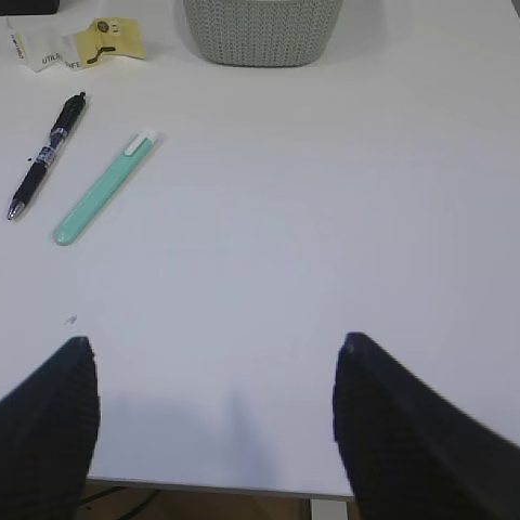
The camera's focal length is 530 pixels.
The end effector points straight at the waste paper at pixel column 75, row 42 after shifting 4.7 inches to the left and 1.4 inches up.
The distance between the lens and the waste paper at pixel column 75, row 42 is 19.6 inches.
